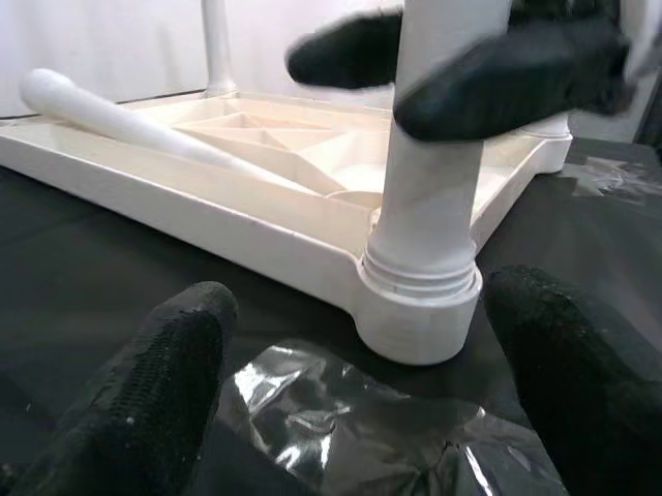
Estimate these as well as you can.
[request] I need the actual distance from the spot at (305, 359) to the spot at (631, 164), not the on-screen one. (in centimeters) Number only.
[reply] 51.1
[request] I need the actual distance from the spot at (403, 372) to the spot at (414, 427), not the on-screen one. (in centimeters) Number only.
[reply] 3.0
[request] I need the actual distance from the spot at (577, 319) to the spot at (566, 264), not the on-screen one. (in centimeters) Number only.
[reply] 24.1
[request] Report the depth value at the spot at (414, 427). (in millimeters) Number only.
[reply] 157
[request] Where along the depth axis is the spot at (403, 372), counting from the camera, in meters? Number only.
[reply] 0.185
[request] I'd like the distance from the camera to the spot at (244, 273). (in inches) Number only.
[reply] 9.8
